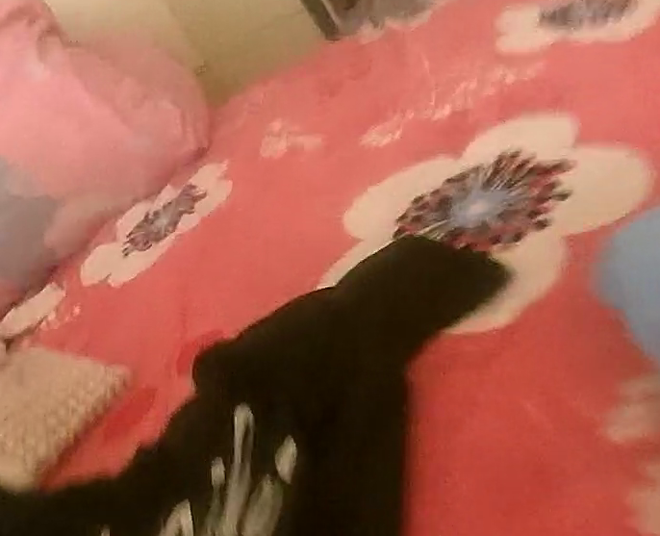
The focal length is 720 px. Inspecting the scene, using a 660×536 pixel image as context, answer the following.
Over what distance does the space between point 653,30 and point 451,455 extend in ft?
1.641

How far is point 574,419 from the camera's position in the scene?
0.899ft

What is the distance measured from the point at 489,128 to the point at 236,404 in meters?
0.326

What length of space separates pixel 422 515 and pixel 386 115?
1.688 ft

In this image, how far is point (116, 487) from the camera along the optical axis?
1.177 ft

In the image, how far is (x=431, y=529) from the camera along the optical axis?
261 mm

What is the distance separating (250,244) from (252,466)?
12.81 inches

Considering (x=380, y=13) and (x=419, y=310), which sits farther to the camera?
(x=380, y=13)

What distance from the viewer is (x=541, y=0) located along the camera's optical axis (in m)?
0.840

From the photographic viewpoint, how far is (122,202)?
946 millimetres

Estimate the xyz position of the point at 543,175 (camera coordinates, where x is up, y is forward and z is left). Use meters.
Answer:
(0.066, 0.465, -0.141)

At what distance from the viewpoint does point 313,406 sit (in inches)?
14.05

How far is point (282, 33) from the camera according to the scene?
2062 mm

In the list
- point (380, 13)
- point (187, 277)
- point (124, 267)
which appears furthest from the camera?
point (380, 13)

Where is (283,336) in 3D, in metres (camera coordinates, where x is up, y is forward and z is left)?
(-0.037, 0.384, 0.025)

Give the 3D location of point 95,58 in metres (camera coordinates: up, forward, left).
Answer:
(0.314, 0.967, 0.324)

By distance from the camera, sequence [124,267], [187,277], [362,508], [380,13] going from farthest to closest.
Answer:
[380,13] → [124,267] → [187,277] → [362,508]

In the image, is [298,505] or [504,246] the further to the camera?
[504,246]

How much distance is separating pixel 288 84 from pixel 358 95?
300 millimetres

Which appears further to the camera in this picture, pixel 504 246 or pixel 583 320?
pixel 504 246

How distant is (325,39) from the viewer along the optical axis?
6.763 feet

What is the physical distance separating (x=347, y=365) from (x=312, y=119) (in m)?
0.540

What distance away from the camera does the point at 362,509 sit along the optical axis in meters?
0.281
